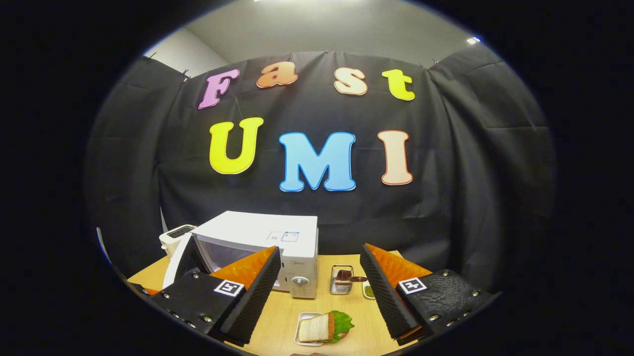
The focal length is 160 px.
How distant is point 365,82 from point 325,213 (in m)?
0.811

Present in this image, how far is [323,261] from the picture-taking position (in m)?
0.619

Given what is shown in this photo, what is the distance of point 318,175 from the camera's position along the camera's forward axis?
709mm

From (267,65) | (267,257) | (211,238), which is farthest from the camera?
(267,65)

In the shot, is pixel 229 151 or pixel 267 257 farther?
pixel 229 151

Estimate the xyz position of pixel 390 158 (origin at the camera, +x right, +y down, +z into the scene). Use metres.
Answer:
(0.347, -0.121, 0.699)

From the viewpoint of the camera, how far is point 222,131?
2.159 ft

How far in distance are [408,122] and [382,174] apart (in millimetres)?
359

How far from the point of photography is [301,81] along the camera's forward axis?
66.6 centimetres

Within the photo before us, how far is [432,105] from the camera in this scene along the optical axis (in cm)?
64.6

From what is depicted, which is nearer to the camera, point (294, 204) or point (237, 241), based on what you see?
point (237, 241)

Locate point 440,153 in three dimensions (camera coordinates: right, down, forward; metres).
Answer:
(0.653, -0.168, 0.650)

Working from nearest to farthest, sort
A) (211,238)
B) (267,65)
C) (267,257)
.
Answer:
(267,257) → (211,238) → (267,65)

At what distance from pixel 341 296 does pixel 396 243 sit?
1.490 feet

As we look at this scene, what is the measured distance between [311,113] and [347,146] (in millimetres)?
244

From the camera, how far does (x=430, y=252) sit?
2.052 ft

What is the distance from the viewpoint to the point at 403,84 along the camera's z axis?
0.664 m

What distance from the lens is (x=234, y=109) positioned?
0.654 metres

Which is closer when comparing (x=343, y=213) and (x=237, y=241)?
(x=237, y=241)

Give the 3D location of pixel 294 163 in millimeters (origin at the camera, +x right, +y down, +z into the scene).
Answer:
(-107, -88, 705)

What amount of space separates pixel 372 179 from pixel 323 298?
59.8 cm

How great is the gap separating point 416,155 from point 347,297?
77.7 centimetres

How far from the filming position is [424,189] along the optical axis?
0.682m
